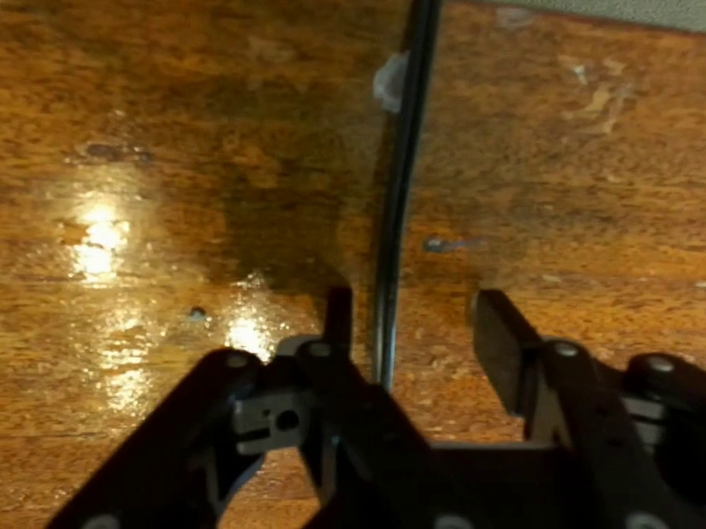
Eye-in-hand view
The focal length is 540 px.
Estimate depth: the brown table at pixel 26,411. (Unit: meters) Use a full sentence.
The estimated depth of the brown table at pixel 26,411 from the camera is 0.158 m.

Estimate depth: the surface at 143,333. (Unit: meters) Use a full sentence.
The estimated depth of the surface at 143,333 from the camera is 0.157 m.

Estimate depth: the surface at 82,378. (Unit: meters) Use a full sentence.
The estimated depth of the surface at 82,378 from the camera is 0.158 m.

Estimate depth: the surface at 402,43. (Unit: meters) Use a full sentence.
The estimated depth of the surface at 402,43 from the camera is 0.143 m.

Estimate depth: the surface at 510,440. (Unit: meters) Use a full sentence.
The estimated depth of the surface at 510,440 from the camera is 0.205 m.

Estimate depth: the surface at 521,348. (Unit: meters) Use a full sentence.
The estimated depth of the surface at 521,348 from the camera is 0.143 m.

Estimate how far from the lens the surface at 532,340 is. (Unit: meters) Use a full sentence.
As far as I can tell, the surface at 532,340 is 0.140 m from the camera.

Compute the depth of the surface at 462,284 in camera coordinates. (Unit: meters) Use a full sentence.
The distance from the camera to the surface at 462,284 comes out to 0.174 m.

